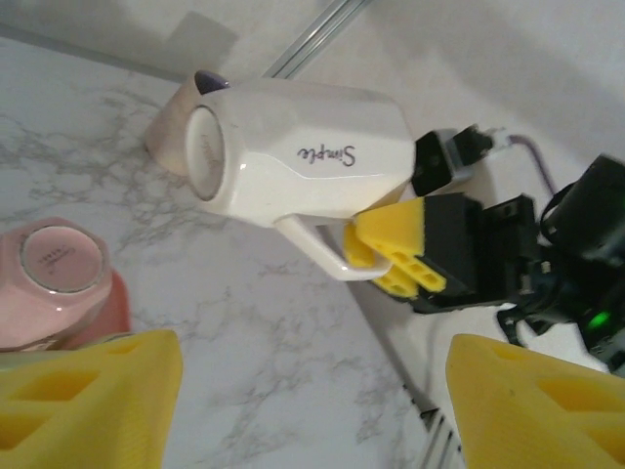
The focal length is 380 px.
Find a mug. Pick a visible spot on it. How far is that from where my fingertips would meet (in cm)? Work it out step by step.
Where the fingertips would meet: at (315, 352), depth ~ 9.5 cm
Mug: at (283, 151), depth ~ 17.0 cm
Ahead = object depth - fingertip depth = 17.0 - 9.5 = 7.5 cm
Right of the fingertips ~ -1.3 cm
Down from the fingertips ~ -6.5 cm
Distance = sqrt(ahead**2 + right**2 + down**2) = sqrt(7.5**2 + (-1.3)**2 + (-6.5)**2) = 10.0 cm
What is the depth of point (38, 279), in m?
0.21
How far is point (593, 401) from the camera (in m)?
0.07
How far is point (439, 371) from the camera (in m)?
0.71
